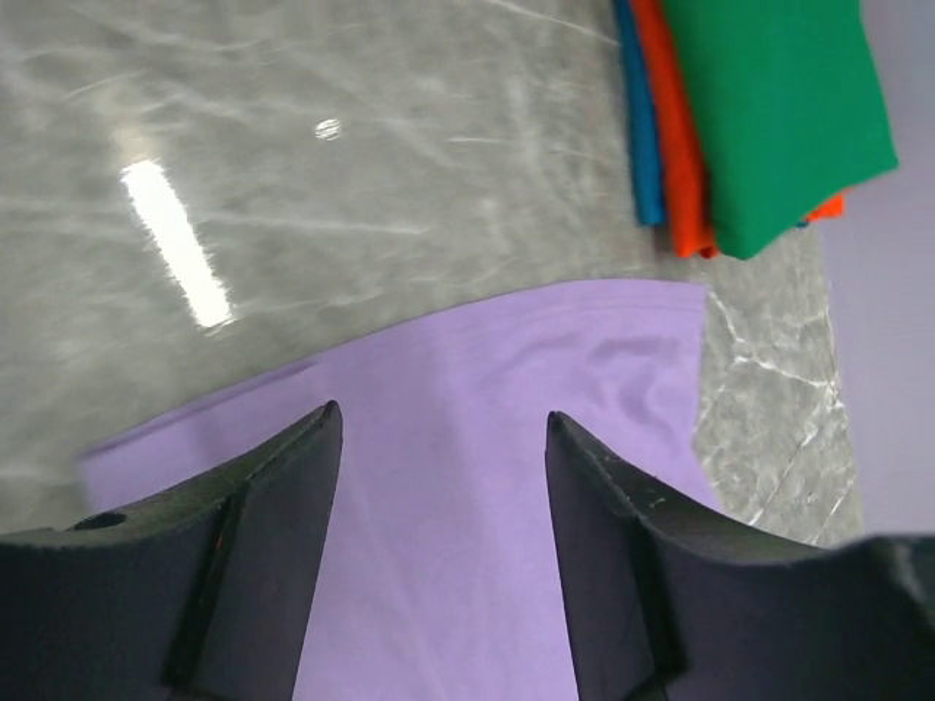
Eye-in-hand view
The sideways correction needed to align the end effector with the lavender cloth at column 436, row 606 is 1.0 centimetres left.
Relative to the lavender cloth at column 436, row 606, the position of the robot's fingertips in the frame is higher.
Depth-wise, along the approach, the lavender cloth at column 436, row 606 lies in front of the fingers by 1.0 centimetres.
